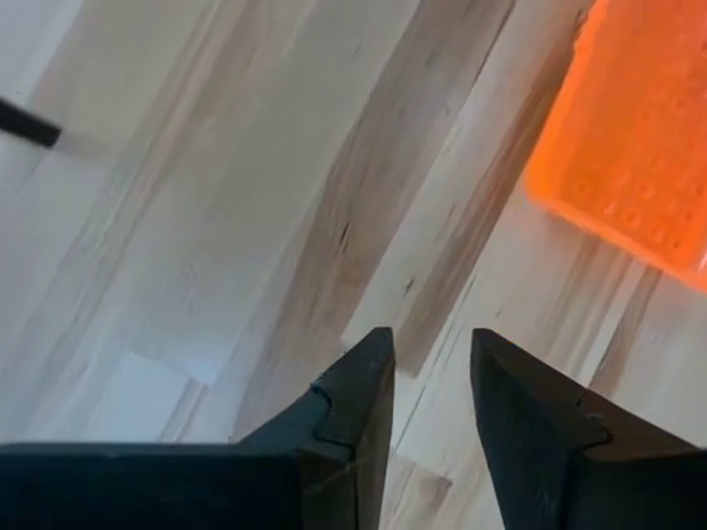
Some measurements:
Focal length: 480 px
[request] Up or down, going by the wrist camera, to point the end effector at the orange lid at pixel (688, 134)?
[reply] up
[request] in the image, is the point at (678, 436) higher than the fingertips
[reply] no
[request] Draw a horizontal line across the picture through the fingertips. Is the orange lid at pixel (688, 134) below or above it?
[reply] above
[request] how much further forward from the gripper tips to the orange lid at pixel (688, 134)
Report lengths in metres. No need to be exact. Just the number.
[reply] 0.17
